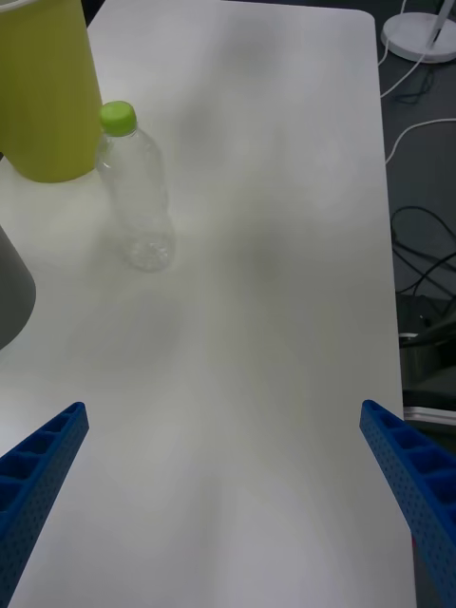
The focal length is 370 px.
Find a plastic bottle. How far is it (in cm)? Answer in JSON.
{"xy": [139, 190], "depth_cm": 36.7}
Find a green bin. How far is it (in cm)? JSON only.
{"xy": [48, 94], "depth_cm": 45.0}
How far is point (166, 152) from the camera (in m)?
0.595
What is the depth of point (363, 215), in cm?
52.9
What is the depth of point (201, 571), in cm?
32.7
